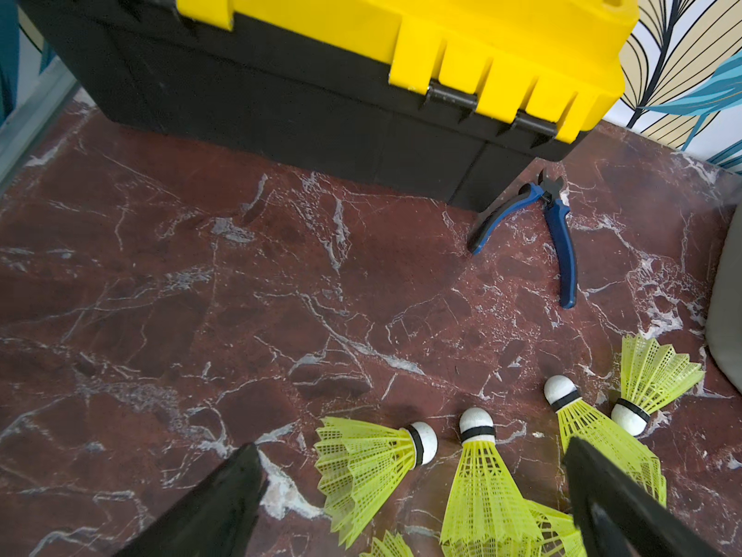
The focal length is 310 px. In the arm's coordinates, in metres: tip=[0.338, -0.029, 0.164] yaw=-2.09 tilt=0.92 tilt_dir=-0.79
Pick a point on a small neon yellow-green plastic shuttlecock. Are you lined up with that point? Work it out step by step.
Small neon yellow-green plastic shuttlecock: at (583, 422)
Spot straight below the gripper: (359, 438)
Offset right in the image ≈ 0.181 m
Offset up in the image ≈ 0.006 m
Image right, in the arm's axes = (cos(yaw), sin(yaw)) = (cos(-2.09), sin(-2.09)) = (-0.496, -0.868)
Image up, in the arm's axes = (-sin(yaw), cos(yaw)) = (0.868, -0.496)
Move = offset right · image right + offset up · image up = 0.181 · (-0.496, -0.868) + 0.006 · (0.868, -0.496) = (-0.085, -0.160) m
Goal = tip + move = (0.338, -0.029) + (-0.085, -0.160) = (0.253, -0.189) m
Distance to move = √((-0.085)² + (-0.160)²) = 0.181 m
Lined up (within 0.02 m)? 0.181 ≥ 0.02, so no
